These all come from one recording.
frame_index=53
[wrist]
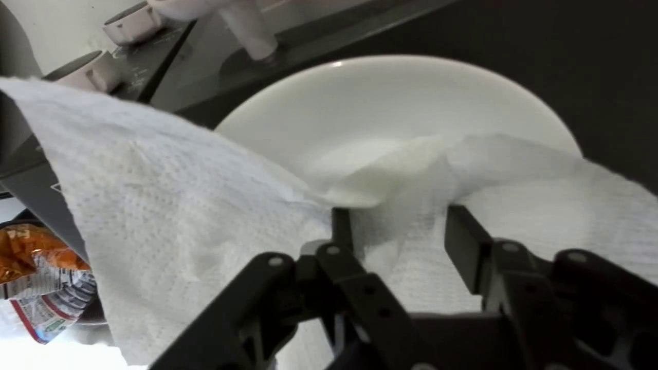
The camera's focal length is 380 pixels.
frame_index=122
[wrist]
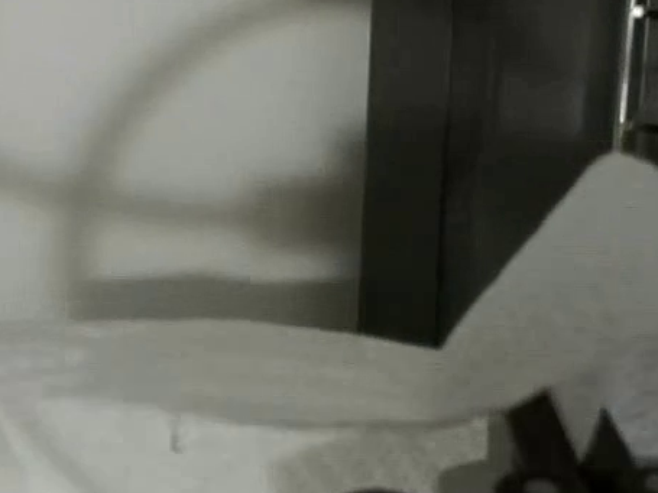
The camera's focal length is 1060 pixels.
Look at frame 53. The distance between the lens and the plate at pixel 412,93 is 12.5 centimeters.
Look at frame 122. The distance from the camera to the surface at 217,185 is 26.5 centimeters.
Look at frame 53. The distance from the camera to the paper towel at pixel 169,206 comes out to 15.3 centimeters.
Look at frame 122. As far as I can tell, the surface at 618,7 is 23.9 centimeters from the camera.
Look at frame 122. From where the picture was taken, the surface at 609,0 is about 24.0 centimeters away.
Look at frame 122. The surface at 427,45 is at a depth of 27.2 centimeters.
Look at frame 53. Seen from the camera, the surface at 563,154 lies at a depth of 13.6 centimeters.
